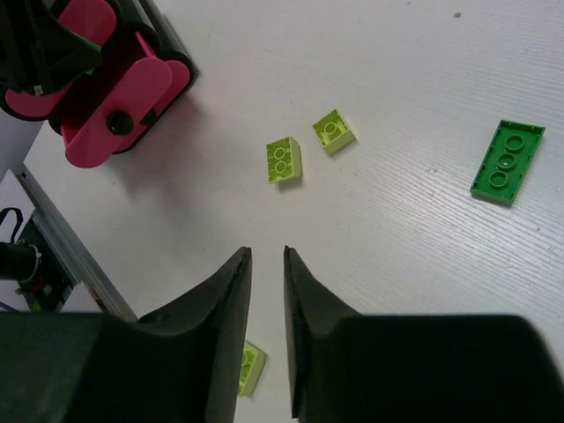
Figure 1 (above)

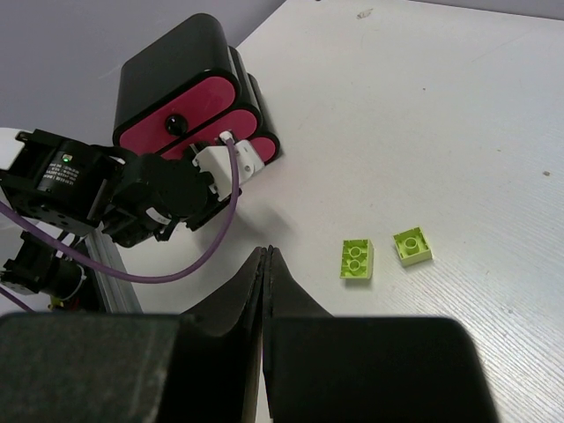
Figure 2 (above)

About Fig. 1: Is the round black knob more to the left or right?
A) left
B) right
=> A) left
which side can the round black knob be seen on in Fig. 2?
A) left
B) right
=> A) left
